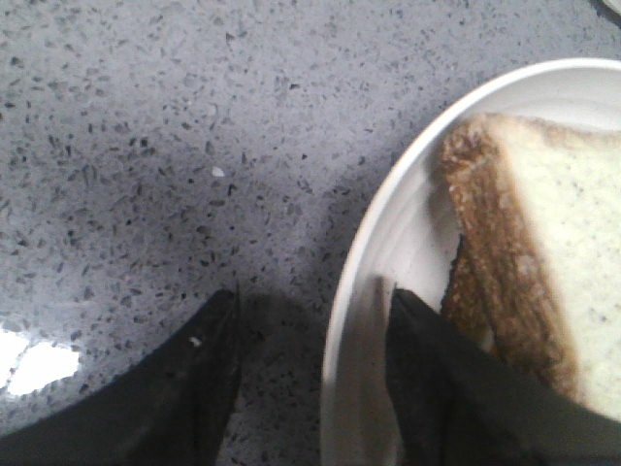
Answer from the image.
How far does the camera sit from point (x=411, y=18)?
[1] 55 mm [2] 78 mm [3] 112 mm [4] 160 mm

[4] 160 mm

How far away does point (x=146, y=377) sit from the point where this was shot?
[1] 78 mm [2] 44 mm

[1] 78 mm

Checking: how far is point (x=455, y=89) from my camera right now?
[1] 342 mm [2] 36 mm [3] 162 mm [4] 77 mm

[3] 162 mm

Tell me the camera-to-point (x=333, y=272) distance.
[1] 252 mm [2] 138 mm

[2] 138 mm

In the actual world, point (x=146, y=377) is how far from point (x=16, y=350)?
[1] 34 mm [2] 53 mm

[2] 53 mm

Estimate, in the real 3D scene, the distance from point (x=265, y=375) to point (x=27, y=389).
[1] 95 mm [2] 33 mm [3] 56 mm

[3] 56 mm

